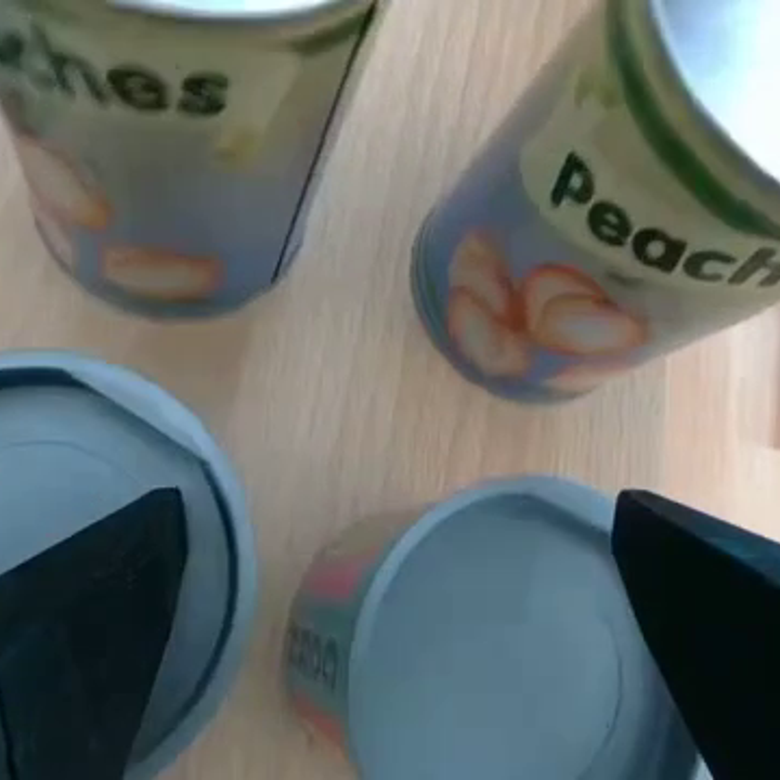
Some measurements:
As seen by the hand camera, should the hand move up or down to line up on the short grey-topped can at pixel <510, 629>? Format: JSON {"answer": "down"}
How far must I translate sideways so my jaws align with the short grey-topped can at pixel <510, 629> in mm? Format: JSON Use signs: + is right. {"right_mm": 15}
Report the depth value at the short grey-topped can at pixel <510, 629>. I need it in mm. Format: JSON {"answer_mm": 109}
